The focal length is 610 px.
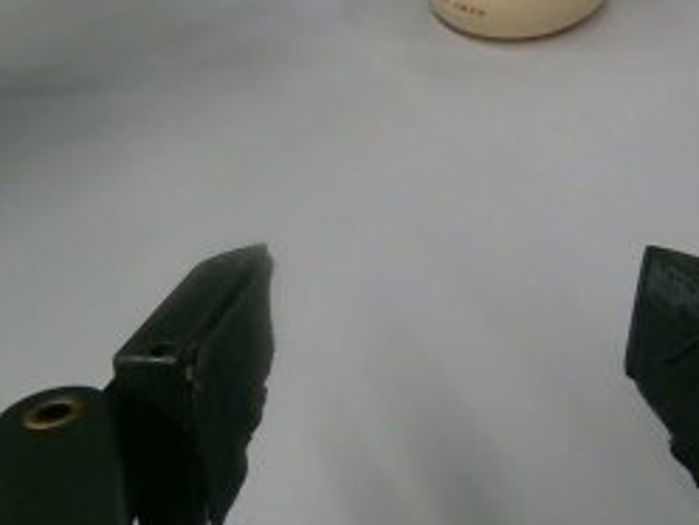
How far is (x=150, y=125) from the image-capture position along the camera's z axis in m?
0.330

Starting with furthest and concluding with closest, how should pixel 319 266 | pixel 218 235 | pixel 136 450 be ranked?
1. pixel 218 235
2. pixel 319 266
3. pixel 136 450

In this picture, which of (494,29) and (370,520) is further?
(494,29)

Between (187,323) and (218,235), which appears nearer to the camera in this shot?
(187,323)

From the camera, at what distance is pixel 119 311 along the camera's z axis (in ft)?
0.831

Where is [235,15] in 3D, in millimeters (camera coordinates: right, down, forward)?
(-71, -155, 390)

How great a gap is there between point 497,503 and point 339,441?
0.175 feet

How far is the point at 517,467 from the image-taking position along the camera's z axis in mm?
184

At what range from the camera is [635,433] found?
0.183m

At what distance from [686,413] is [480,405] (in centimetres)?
11.8

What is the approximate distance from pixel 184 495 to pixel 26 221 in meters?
0.266

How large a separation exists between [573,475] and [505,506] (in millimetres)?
23

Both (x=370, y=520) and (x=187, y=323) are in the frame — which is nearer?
(x=187, y=323)

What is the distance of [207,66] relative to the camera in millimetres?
358

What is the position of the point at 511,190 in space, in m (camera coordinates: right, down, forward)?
(0.069, -0.030, 0.256)

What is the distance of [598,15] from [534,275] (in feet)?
0.598

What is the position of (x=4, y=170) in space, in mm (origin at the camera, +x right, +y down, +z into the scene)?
(-178, -47, 328)

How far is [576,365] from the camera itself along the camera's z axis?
20.1 cm

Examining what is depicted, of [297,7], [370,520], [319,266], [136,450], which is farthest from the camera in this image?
[297,7]

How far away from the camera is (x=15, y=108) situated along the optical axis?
364 mm

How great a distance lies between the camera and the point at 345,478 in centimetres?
19.3

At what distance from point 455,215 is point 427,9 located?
16.5 cm

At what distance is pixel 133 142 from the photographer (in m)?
0.323
